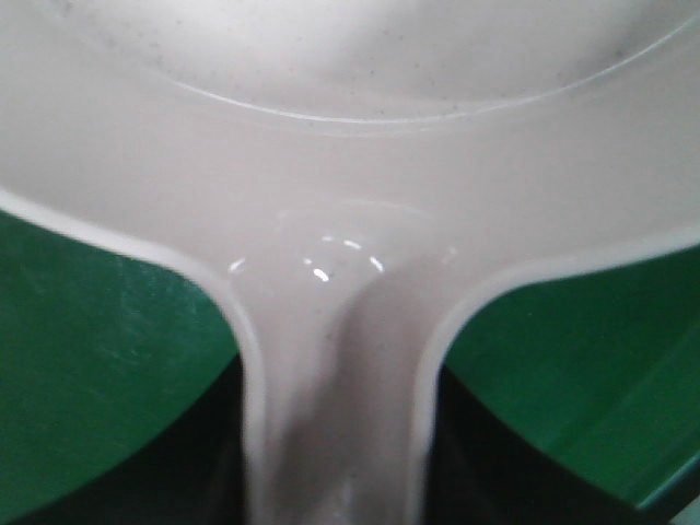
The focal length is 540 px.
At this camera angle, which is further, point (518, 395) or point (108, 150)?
point (518, 395)

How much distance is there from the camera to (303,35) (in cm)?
13.4

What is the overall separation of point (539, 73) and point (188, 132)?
0.087 meters

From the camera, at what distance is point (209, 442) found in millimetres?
76

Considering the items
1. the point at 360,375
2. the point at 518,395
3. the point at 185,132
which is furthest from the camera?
the point at 518,395

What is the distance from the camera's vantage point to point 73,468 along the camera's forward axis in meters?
0.208

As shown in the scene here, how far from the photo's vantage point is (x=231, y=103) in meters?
0.138

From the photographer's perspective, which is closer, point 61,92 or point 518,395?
point 61,92

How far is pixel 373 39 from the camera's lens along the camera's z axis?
134 mm

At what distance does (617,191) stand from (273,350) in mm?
73

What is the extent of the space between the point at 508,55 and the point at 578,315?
0.088 m

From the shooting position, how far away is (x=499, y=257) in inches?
4.18

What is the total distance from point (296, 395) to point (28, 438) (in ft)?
0.535

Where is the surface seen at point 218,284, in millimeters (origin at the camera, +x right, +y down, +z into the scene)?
(-22, 9, 101)

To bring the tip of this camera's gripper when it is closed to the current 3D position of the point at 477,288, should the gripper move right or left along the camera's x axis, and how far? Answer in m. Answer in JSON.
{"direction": "right", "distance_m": 0.029}

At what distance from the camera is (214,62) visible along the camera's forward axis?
0.136 m

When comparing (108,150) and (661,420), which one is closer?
(108,150)

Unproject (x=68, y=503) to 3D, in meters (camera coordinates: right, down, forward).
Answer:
(-0.029, 0.029, 0.061)

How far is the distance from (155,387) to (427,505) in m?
0.149

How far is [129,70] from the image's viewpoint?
5.18 inches

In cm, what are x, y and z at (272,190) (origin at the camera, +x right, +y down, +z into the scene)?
(-1.3, -1.1, 12.0)

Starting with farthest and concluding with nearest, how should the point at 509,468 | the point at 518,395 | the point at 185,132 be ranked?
the point at 518,395 > the point at 185,132 > the point at 509,468

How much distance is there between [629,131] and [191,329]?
0.436 ft

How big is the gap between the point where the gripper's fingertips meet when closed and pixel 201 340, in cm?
6.9

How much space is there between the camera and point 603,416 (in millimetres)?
186

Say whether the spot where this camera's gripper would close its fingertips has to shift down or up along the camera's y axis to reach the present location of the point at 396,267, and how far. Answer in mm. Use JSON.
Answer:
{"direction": "up", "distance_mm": 24}

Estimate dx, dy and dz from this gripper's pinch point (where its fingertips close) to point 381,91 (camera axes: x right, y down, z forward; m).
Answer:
(0.012, -0.068, 0.018)
